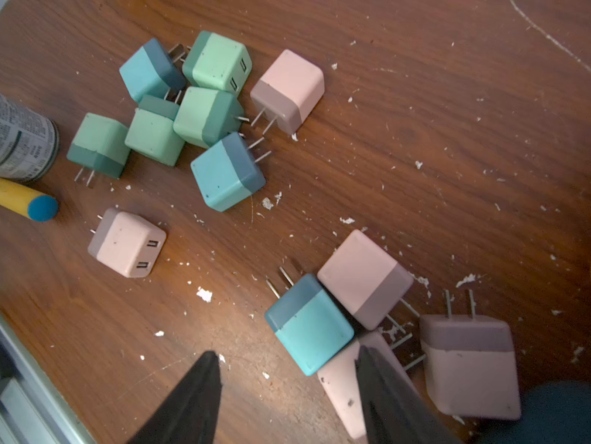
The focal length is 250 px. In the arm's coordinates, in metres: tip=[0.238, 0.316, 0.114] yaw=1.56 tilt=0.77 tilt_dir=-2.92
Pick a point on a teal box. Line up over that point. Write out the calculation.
Teal box: pixel (310, 326)
Where the gripper would land: (304, 340)
Error right in the picture ~ 0.004 m
Error up in the picture ~ 0.008 m
Picture right, in the arm's axes = (cos(yaw), sin(yaw)) = (cos(1.56), sin(1.56)) = (0.011, 1.000)
Picture up, in the arm's axes = (-sin(yaw), cos(yaw)) = (-1.000, 0.011)
Move = error right * picture right + error up * picture up = 0.004 * (0.011, 1.000) + 0.008 * (-1.000, 0.011) = (-0.008, 0.004) m
Goal = tip + move = (0.238, 0.316) + (-0.008, 0.004) = (0.230, 0.320) m
Distance to move = sqrt((-0.008)**2 + 0.004**2) = 0.009 m
Lined up to begin with (within 0.02 m)? 0.009 < 0.02, so yes
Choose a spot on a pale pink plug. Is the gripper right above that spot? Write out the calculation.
Pale pink plug: pixel (127, 241)
Where the gripper would land: (304, 340)
Error right in the picture ~ -0.148 m
Error up in the picture ~ 0.065 m
Picture right, in the arm's axes = (cos(yaw), sin(yaw)) = (cos(1.56), sin(1.56)) = (0.011, 1.000)
Picture up, in the arm's axes = (-sin(yaw), cos(yaw)) = (-1.000, 0.011)
Move = error right * picture right + error up * picture up = -0.148 * (0.011, 1.000) + 0.065 * (-1.000, 0.011) = (-0.067, -0.147) m
Goal = tip + move = (0.238, 0.316) + (-0.067, -0.147) = (0.171, 0.169) m
Distance to move = sqrt((-0.067)**2 + (-0.147)**2) = 0.162 m
Lined up (within 0.02 m)? 0.162 >= 0.02, so no
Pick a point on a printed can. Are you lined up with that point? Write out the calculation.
Printed can: pixel (14, 137)
Where the gripper would land: (304, 340)
Error right in the picture ~ -0.277 m
Error up in the picture ~ 0.161 m
Picture right, in the arm's axes = (cos(yaw), sin(yaw)) = (cos(1.56), sin(1.56)) = (0.011, 1.000)
Picture up, in the arm's axes = (-sin(yaw), cos(yaw)) = (-1.000, 0.011)
Move = error right * picture right + error up * picture up = -0.277 * (0.011, 1.000) + 0.161 * (-1.000, 0.011) = (-0.164, -0.275) m
Goal = tip + move = (0.238, 0.316) + (-0.164, -0.275) = (0.074, 0.041) m
Distance to move = sqrt((-0.164)**2 + (-0.275)**2) = 0.320 m
Lined up (within 0.02 m)? 0.320 >= 0.02, so no
